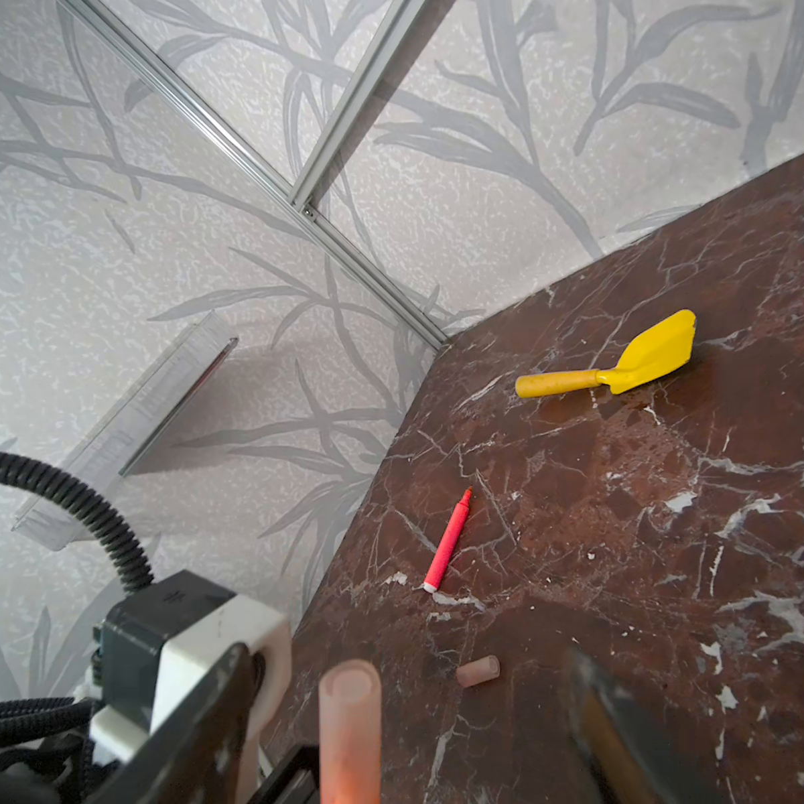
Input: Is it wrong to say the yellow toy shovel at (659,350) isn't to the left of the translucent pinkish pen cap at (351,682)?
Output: no
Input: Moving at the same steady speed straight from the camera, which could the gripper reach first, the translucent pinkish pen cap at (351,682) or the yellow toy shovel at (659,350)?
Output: the translucent pinkish pen cap
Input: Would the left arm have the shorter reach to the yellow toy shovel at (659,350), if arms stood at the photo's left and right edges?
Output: no
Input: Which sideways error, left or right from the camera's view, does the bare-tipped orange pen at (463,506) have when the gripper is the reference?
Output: right
